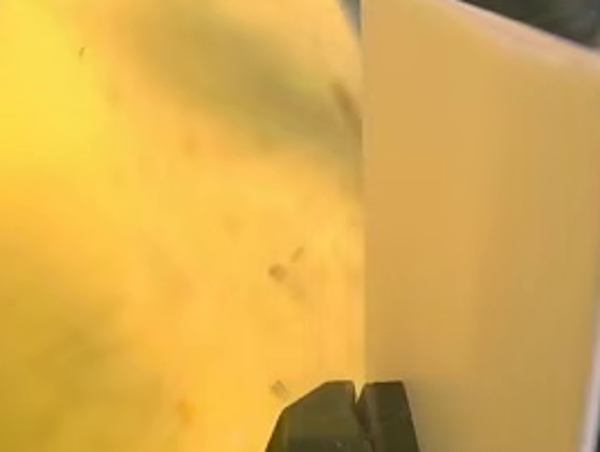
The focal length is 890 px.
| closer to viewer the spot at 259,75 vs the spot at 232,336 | the spot at 232,336 |
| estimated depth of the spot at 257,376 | 23.0 centimetres |
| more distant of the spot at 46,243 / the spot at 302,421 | the spot at 46,243 |
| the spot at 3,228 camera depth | 17.0 centimetres |
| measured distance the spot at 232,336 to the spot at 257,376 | 1.3 centimetres |
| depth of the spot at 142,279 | 20.3 centimetres |
